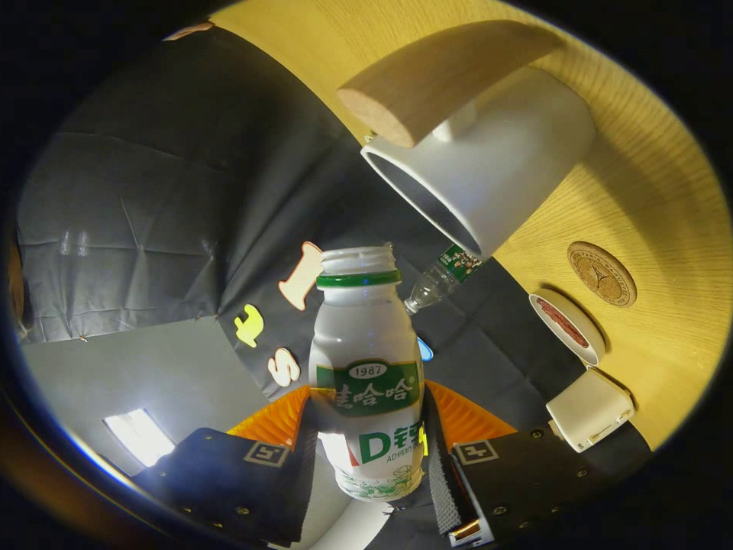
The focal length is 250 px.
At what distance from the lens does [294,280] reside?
103.4cm

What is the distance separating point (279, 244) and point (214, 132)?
650 mm

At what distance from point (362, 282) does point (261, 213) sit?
112.3cm

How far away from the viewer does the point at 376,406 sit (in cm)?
9.4

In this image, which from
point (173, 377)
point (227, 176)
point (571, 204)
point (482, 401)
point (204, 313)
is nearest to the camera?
point (571, 204)

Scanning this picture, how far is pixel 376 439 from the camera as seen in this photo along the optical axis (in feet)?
0.300

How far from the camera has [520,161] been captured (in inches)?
2.54

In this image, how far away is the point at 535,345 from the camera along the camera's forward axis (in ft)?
1.877

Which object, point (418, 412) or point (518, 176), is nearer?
point (518, 176)

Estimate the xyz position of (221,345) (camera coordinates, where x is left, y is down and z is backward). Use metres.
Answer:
(0.949, 0.514, -1.379)

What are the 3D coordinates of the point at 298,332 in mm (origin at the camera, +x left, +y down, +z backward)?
(295, 281, -1022)

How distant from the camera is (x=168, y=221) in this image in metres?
0.844

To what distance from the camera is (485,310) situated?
655mm

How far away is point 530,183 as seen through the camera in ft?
0.228

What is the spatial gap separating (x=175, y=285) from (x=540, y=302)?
5.274ft

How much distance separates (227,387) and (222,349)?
0.968 ft

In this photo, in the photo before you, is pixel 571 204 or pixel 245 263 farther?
pixel 245 263

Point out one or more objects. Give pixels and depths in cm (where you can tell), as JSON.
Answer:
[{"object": "round cork coaster", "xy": [602, 273]}, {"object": "white box", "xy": [589, 408]}, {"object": "grey panel", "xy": [148, 382]}, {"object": "white cup", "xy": [490, 165], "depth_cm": 6.4}, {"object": "small white dish", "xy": [568, 325]}, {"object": "bottle", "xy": [366, 382], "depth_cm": 9.5}]
